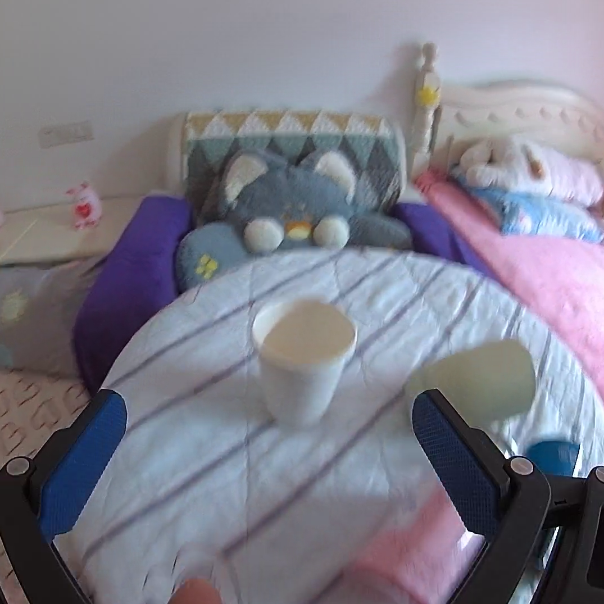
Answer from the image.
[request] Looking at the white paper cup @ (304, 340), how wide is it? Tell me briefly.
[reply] About 2.5 inches.
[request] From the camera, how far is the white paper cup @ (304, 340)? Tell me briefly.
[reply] 10.0 inches, roughly.
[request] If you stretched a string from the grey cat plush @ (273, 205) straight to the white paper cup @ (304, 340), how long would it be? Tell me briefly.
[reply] 27.3 inches
